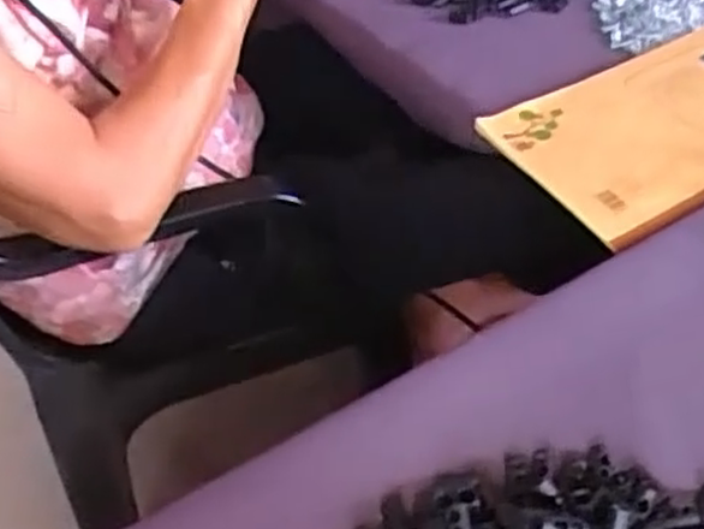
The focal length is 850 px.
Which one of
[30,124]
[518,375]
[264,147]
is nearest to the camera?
[518,375]

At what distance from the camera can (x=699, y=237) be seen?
43.3cm

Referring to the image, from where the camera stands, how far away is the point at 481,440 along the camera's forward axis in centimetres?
37.2

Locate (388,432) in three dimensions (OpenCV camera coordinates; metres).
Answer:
(0.017, 0.074, 0.384)

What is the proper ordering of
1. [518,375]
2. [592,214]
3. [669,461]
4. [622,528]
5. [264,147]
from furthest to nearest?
[264,147], [592,214], [518,375], [669,461], [622,528]

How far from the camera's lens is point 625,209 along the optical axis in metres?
0.481

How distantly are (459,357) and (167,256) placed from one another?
37.1cm

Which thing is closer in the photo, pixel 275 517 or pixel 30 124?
pixel 275 517

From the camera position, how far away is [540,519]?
318mm

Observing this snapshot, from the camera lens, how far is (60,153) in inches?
21.27

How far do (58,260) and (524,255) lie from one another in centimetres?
35.8

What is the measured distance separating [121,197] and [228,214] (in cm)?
10.1

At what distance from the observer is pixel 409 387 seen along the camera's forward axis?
1.302 ft

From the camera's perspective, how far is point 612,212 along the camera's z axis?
0.484 metres

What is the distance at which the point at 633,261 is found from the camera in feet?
1.409

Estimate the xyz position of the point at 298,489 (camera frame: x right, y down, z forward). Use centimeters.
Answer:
(-2.2, 9.6, 37.7)

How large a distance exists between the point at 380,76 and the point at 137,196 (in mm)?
277

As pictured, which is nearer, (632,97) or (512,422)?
(512,422)

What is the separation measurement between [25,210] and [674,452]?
0.401 meters

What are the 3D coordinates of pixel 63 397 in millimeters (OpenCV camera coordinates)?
(-247, 113, 785)

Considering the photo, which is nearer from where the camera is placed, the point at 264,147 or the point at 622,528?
the point at 622,528

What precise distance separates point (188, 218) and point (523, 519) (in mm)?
360

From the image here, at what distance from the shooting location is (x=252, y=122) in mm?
805
